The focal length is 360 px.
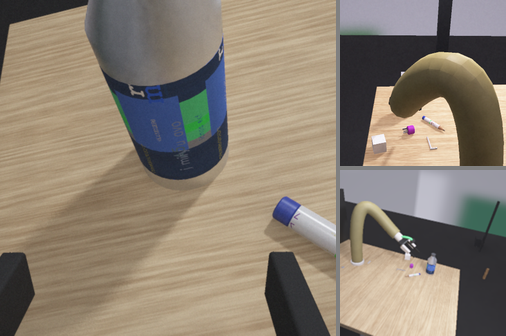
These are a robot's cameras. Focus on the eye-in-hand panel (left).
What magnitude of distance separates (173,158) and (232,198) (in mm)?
54

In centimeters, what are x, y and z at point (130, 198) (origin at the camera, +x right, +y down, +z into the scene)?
(-2.7, 2.1, 25.1)

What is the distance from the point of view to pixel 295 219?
20.7cm

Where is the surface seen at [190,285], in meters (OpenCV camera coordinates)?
(0.014, 0.070, 0.211)

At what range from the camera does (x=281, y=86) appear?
28.2 cm

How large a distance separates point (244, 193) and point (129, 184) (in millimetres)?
81

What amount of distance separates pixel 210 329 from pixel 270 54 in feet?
0.733

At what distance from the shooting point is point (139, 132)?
20.0 centimetres

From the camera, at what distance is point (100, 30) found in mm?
152

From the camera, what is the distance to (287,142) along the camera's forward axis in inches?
9.95

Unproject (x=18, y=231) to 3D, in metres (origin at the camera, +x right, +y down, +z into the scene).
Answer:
(-0.105, 0.045, 0.252)

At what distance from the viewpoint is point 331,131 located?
252 mm

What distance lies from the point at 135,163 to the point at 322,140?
0.135 metres

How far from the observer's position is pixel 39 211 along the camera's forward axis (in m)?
0.258

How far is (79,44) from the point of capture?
1.169 ft

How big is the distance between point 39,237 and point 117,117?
111mm

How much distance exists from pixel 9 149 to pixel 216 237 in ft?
0.612

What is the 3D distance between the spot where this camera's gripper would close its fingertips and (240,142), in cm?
17.8

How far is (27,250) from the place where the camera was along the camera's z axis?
0.243 m
